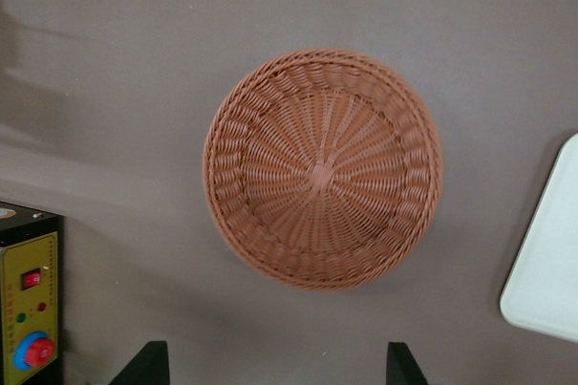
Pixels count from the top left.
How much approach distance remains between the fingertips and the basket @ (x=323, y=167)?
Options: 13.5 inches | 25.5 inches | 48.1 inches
13.5 inches
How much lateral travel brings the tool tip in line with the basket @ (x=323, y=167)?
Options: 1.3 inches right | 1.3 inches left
1.3 inches right
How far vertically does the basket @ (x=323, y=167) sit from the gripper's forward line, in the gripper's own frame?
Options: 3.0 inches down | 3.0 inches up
3.0 inches up
